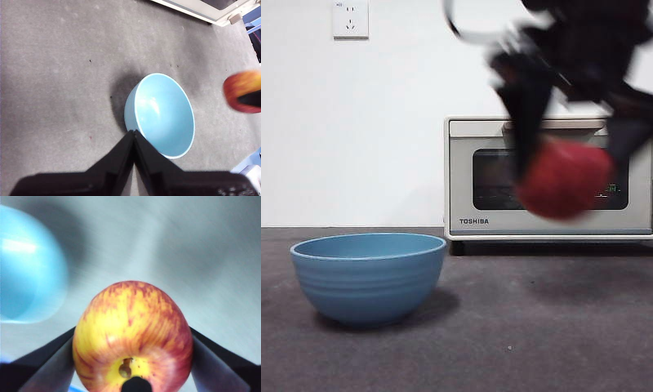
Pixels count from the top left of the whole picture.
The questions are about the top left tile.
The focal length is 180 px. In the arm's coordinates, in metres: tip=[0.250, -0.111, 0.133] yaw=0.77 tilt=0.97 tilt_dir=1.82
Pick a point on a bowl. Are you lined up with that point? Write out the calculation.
Bowl: at (161, 114)
Where the gripper would land, going straight down: (70, 161)
Offset right in the picture: about 0.144 m
Offset up in the picture: about 0.085 m
Picture right, in the arm's axes = (cos(yaw), sin(yaw)) = (cos(0.77), sin(0.77)) = (0.718, 0.696)
Picture up, in the arm's axes = (-sin(yaw), cos(yaw)) = (-0.696, 0.718)
Move = offset right * picture right + offset up * picture up = 0.144 * (0.718, 0.696) + 0.085 * (-0.696, 0.718) = (0.044, 0.161) m
Target = tip + move = (0.250, -0.111) + (0.044, 0.161) = (0.294, 0.050) m
Distance to move = sqrt(0.044^2 + 0.161^2) = 0.167 m
Lined up (within 0.02 m)? 0.167 >= 0.02, so no
